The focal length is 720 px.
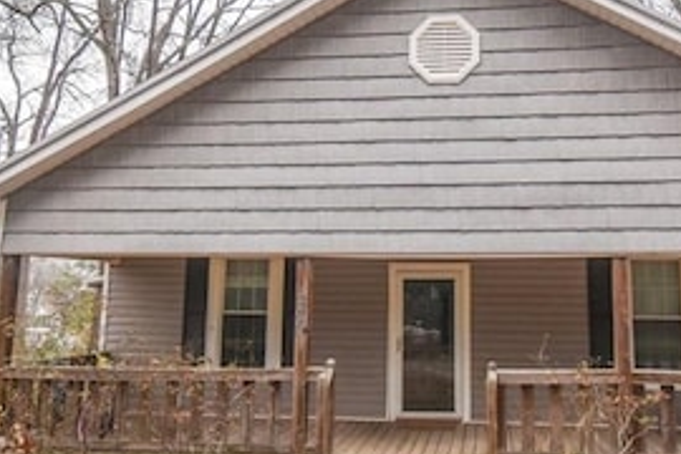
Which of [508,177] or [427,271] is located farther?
[427,271]

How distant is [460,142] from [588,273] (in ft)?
8.77

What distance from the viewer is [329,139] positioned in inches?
303

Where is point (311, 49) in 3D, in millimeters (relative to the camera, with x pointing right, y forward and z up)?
(-289, 7954, 1973)

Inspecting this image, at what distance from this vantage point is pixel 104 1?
17290mm

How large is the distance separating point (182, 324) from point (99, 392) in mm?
2215

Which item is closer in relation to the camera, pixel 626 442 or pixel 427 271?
pixel 626 442

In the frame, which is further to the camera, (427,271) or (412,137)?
(427,271)

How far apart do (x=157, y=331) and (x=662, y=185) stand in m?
6.90

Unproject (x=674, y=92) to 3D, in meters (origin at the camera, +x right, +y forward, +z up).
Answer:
(3.43, 6.98, 1.38)

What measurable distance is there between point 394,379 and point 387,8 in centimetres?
462

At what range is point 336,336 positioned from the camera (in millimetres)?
9565

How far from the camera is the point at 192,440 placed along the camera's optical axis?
7587 mm

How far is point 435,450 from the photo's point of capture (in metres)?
7.66

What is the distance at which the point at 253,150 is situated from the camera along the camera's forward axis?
787 cm

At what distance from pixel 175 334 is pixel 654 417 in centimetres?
624

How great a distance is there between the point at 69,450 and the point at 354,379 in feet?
11.2

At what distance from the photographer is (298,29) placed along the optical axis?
8005mm

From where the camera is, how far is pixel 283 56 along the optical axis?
8.01 m

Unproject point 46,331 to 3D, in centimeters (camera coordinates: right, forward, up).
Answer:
(-427, 1120, -153)

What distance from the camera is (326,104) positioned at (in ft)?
25.6
